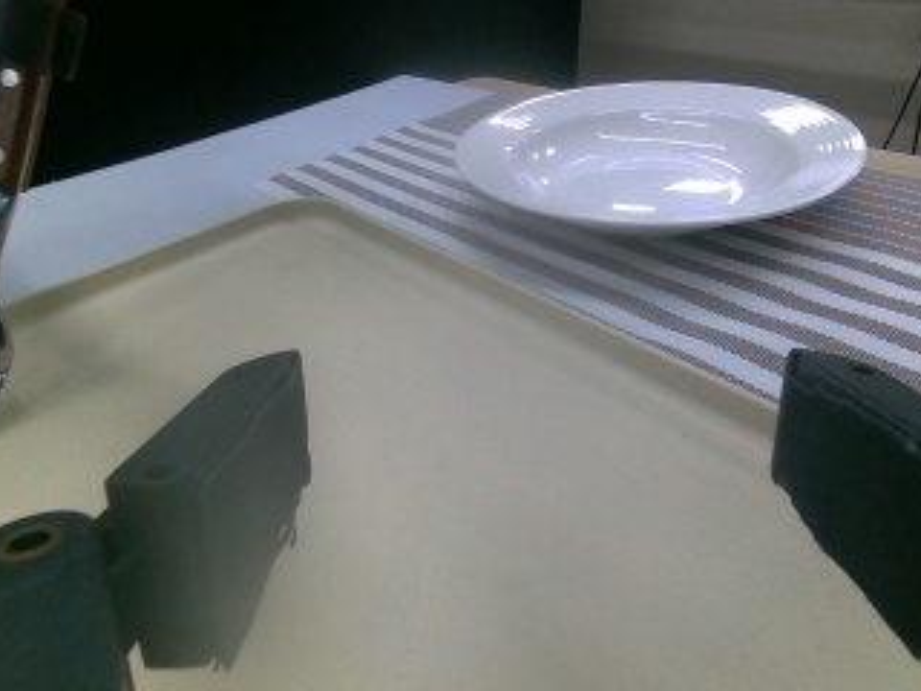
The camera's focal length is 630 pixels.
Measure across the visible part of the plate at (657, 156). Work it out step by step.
Real span ~ 20.0 cm
Opposite edges: (456, 159), (864, 159)
Apparent span = 864 - 456 = 408 px
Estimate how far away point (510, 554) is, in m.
0.18
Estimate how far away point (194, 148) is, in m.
0.51
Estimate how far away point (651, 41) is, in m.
1.46
